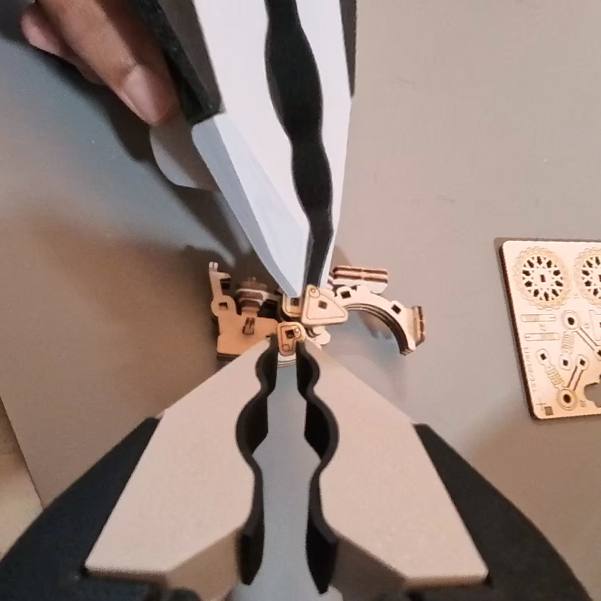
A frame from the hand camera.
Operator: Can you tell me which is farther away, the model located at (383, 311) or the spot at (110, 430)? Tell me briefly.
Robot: The model located at (383, 311).
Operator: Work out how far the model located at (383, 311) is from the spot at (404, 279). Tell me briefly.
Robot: The distance is about 35 mm.
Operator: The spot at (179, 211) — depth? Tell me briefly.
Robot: It's 192 mm away.
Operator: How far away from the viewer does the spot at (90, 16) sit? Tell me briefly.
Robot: It's 133 mm away.
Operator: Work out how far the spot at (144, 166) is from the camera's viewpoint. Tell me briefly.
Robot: Somewhere near 196 mm.
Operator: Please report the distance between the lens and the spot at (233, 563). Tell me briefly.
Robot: It's 63 mm away.
